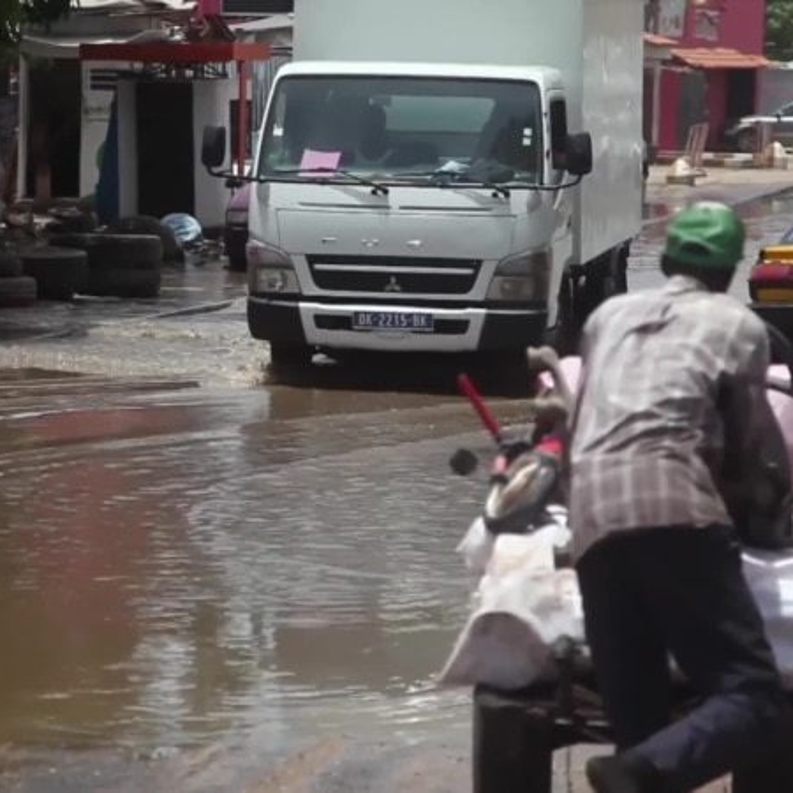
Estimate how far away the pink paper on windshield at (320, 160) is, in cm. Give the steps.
Opposite edges: (300, 161), (339, 164)
True span ≈ 26.8 cm
Span in the image = √((339 - 300)² + (164 - 161)²) = 39 px
Focal length ≈ 2380 px
Distance = focal length · true span / span in the image = 2380 · 26.8 / 39 = 1635.5 cm
